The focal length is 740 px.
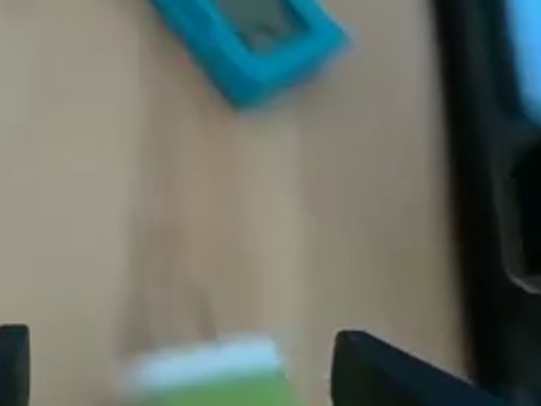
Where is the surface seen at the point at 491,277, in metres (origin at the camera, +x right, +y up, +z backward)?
(0.058, -0.021, -0.218)

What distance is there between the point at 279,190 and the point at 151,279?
47 millimetres

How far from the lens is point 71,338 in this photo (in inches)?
6.59

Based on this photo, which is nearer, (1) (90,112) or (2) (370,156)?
(1) (90,112)

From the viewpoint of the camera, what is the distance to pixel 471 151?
0.776 ft

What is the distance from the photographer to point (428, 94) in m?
0.245

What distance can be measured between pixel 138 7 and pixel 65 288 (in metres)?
0.088

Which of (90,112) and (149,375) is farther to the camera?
(90,112)

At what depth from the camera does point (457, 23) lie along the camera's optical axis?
25.8 centimetres

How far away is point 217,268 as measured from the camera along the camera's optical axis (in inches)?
7.52

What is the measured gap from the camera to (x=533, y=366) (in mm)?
210

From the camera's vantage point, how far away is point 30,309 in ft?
0.544

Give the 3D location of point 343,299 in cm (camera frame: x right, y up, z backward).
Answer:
(1.8, -2.6, -20.3)

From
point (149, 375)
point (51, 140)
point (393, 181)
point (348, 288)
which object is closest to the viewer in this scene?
point (149, 375)

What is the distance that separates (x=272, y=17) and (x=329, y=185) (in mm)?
50

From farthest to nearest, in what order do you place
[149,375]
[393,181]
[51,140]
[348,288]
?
[393,181]
[348,288]
[51,140]
[149,375]

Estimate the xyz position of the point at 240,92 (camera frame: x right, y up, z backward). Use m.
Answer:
(-0.009, 0.030, -0.207)

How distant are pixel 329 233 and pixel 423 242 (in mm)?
29

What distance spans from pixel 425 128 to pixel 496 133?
0.066 ft

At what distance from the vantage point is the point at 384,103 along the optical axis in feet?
0.775

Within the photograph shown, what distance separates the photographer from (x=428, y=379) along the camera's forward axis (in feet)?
0.300

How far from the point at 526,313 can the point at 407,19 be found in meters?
0.101
